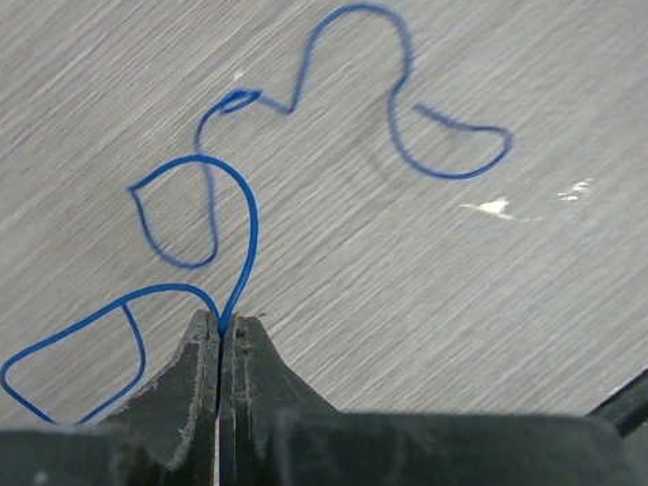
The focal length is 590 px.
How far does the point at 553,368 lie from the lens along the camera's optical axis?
27.7 centimetres

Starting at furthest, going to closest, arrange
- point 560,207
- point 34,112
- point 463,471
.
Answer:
point 560,207, point 34,112, point 463,471

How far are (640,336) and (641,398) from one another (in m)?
0.027

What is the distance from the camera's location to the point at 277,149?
0.857 feet

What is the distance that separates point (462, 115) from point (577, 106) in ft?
0.165

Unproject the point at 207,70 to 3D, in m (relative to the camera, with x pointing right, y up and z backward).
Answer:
(-0.052, 0.077, -0.257)

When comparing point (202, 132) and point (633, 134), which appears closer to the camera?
point (202, 132)

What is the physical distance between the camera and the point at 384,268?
268 mm

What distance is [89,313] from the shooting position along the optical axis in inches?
10.00

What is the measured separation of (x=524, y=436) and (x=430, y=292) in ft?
0.780

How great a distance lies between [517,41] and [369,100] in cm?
6.9

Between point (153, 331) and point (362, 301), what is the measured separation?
0.095 meters

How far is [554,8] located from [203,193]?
17.3 cm

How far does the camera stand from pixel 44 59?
249 millimetres

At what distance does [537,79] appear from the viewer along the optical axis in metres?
0.273

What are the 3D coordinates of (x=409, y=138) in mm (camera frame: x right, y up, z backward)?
(36, 46, -268)

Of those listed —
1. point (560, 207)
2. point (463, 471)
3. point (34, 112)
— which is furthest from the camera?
point (560, 207)

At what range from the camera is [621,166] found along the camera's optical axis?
278 millimetres

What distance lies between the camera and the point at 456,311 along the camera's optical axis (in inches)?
10.71

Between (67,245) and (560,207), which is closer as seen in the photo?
(67,245)

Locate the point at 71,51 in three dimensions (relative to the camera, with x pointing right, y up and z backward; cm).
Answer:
(-11.3, 8.6, -25.0)

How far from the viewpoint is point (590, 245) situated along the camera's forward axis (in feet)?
0.910

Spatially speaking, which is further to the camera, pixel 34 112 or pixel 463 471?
pixel 34 112
